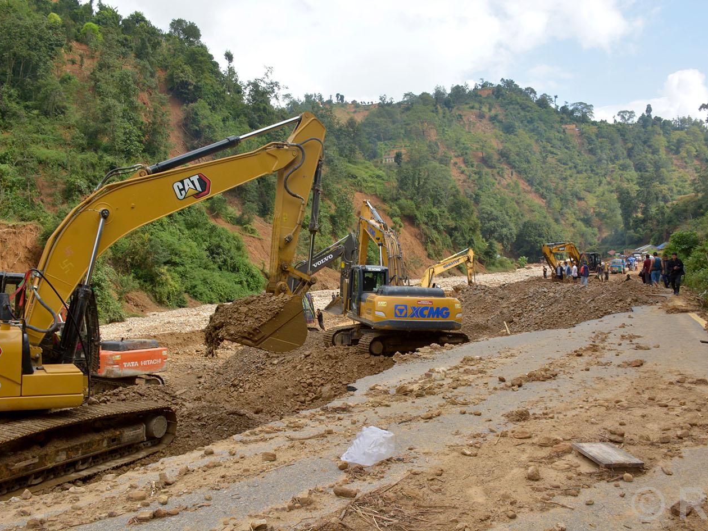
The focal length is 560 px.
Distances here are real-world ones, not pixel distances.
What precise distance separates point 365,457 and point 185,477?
1588 mm

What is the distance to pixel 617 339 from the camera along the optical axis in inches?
434

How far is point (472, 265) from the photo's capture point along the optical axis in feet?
99.5

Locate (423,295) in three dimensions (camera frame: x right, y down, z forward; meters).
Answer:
(1.53, 0.66, 12.27)

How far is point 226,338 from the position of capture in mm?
8858

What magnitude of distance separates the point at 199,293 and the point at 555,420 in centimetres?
2564

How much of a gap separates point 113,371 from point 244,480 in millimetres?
5848

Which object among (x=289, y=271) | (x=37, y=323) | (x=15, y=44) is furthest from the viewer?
(x=15, y=44)

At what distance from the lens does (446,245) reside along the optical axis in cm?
6525

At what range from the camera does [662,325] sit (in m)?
12.2

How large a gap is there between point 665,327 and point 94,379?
11.2 meters

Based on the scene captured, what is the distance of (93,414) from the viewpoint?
6.36 meters

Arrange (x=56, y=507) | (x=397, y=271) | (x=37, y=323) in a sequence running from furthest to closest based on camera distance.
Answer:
(x=397, y=271) → (x=37, y=323) → (x=56, y=507)

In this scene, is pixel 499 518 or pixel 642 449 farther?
pixel 642 449

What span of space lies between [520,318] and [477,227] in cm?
5502

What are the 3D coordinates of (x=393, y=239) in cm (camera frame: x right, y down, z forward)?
(113, -74, 1589)

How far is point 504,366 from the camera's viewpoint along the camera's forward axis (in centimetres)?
938

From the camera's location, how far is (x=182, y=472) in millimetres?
5020

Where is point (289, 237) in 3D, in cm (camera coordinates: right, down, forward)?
(-115, -49, 991)

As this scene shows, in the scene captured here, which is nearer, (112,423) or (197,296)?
(112,423)

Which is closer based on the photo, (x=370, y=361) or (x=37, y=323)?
(x=37, y=323)

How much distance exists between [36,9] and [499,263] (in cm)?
5445

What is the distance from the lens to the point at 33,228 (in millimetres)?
24224
